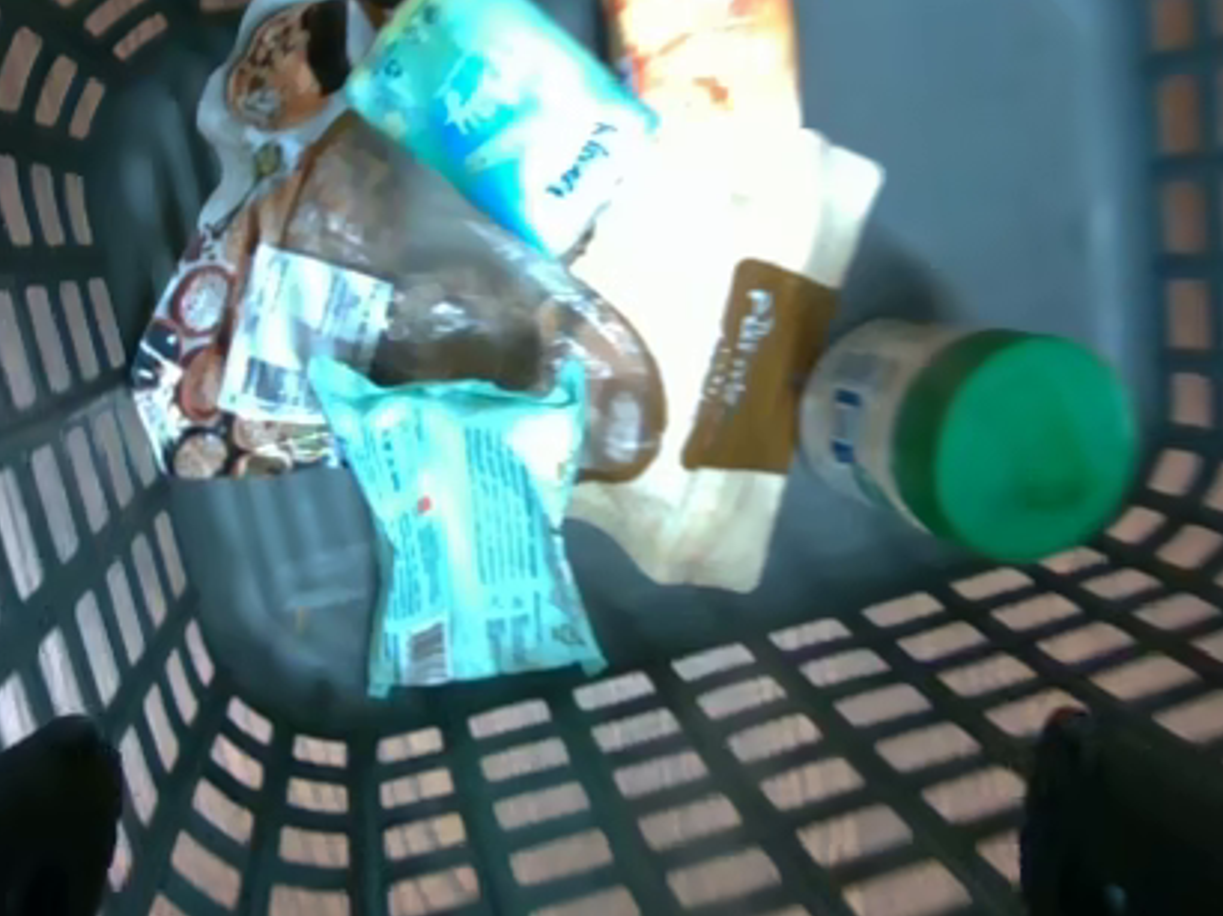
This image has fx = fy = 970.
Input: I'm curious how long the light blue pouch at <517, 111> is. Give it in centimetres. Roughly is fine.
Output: 7 centimetres
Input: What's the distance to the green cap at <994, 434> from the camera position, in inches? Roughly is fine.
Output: 11 inches
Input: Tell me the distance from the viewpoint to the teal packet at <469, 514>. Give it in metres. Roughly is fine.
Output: 0.28 metres
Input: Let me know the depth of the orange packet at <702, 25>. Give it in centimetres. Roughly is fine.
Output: 29 centimetres
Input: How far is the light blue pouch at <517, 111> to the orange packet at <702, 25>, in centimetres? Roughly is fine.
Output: 7 centimetres
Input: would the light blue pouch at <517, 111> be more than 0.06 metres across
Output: no
